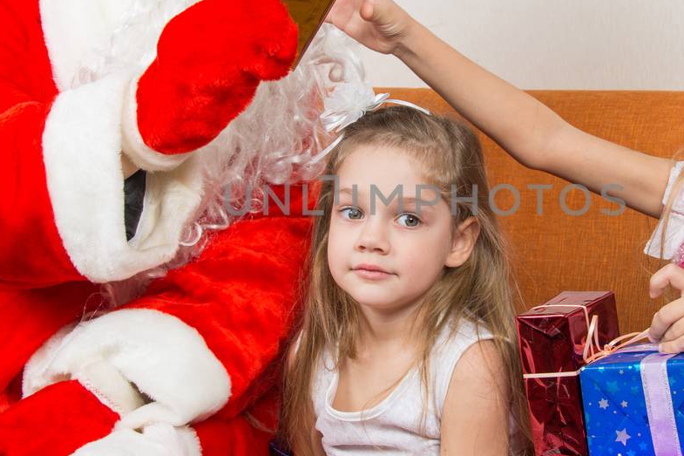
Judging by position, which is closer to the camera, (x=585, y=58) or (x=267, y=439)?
(x=267, y=439)

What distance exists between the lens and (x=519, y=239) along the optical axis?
6.62 feet

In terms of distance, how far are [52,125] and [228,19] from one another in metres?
0.28

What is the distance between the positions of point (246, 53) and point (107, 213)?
28 centimetres

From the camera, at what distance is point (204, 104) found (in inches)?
57.6

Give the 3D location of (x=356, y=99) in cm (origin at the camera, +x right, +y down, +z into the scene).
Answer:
(2, -19, 182)

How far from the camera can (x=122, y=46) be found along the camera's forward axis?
170cm

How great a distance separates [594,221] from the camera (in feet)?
6.51

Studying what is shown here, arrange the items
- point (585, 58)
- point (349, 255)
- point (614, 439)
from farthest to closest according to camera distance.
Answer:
point (585, 58) > point (349, 255) > point (614, 439)

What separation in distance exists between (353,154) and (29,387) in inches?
20.8

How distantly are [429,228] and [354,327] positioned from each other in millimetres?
196

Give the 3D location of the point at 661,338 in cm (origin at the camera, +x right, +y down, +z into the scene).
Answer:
(36, 12, 135)

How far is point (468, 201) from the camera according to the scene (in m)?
1.65

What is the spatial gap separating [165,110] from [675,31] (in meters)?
1.28

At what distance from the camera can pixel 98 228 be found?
5.06 ft

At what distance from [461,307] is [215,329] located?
33cm

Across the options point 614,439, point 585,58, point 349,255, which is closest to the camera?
point 614,439

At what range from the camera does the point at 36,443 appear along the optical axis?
1459 millimetres

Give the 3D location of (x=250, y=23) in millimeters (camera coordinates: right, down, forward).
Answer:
(-107, -239, 1431)

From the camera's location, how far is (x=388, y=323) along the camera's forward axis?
5.43 feet

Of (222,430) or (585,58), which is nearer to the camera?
(222,430)

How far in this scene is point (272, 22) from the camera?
1436mm

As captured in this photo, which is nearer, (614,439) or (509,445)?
(614,439)
